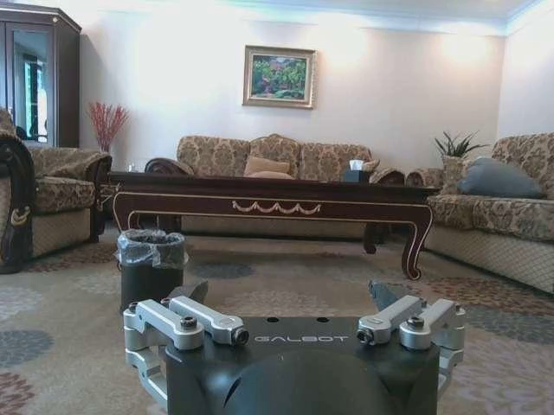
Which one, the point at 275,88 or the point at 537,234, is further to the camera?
the point at 275,88

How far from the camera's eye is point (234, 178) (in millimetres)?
1698

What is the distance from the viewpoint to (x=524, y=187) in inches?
84.93

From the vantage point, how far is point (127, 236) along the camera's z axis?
1248 mm

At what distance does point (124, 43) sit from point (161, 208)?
9.401ft

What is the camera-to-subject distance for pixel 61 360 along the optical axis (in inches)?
34.04

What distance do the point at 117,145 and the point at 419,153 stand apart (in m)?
3.415

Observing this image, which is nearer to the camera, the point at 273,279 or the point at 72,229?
the point at 273,279

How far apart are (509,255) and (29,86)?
4238mm

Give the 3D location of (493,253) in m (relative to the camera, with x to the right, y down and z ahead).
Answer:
(1.243, 0.248, 1.891)

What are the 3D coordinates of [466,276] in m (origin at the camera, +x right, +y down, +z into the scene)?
(1.108, 0.382, 1.931)

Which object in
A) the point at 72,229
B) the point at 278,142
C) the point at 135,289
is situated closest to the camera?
the point at 135,289

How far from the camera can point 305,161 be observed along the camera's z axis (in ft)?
11.631

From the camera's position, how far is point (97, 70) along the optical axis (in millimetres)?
3680

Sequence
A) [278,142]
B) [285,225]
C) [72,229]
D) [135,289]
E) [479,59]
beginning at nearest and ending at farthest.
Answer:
[135,289], [72,229], [285,225], [278,142], [479,59]

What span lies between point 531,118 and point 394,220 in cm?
276.3

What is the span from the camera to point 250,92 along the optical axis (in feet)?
12.368

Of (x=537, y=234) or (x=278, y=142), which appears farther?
(x=278, y=142)

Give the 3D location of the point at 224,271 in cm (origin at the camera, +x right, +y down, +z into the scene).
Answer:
(-26.2, 33.3, 184.1)

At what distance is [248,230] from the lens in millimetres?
2952

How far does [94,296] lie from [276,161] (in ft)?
8.055

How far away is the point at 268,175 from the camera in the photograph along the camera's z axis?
2.912 metres

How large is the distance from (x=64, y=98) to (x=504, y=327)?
398.0cm
